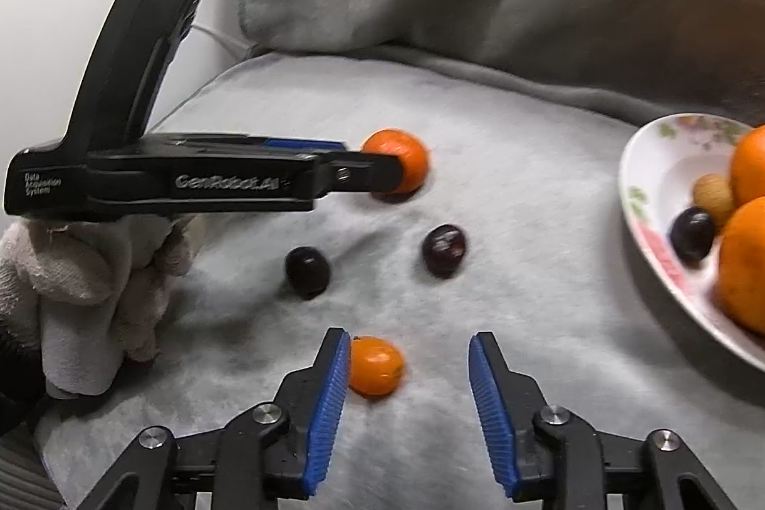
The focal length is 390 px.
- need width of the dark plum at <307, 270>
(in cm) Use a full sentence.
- The dark plum at <307, 270> has a width of 2.2 centimeters.
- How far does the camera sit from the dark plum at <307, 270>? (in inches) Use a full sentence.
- The dark plum at <307, 270> appears at a camera distance of 7.1 inches.
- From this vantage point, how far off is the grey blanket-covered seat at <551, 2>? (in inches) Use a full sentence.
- The camera sees the grey blanket-covered seat at <551, 2> at a depth of 8.5 inches.
